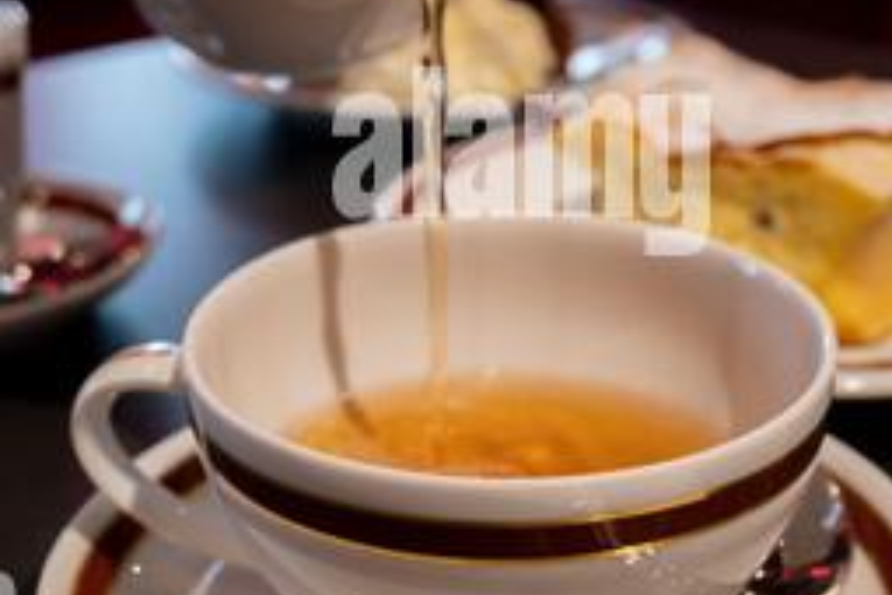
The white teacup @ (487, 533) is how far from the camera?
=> approximately 363 mm
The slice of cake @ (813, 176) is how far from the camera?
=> approximately 567 mm
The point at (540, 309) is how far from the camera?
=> approximately 459 mm
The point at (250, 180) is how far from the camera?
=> approximately 664 mm
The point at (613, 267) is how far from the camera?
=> approximately 453 mm
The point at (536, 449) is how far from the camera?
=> approximately 443 mm
